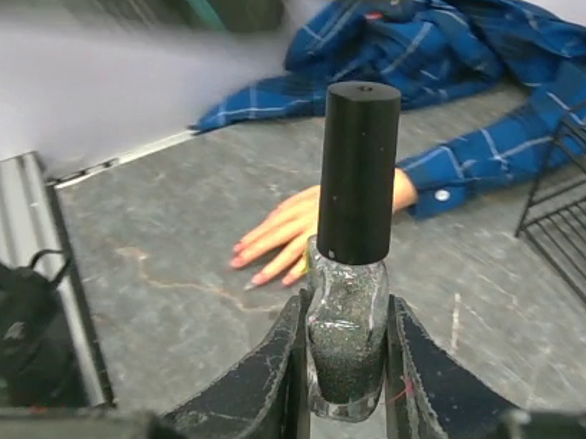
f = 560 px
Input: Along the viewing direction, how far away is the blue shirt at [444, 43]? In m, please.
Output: 0.692 metres
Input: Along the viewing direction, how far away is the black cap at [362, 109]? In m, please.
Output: 0.103 metres
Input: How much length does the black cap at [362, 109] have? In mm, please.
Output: 37 millimetres
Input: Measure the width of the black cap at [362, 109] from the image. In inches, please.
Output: 0.6 inches
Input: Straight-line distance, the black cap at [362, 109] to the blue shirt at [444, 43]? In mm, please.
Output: 634 millimetres
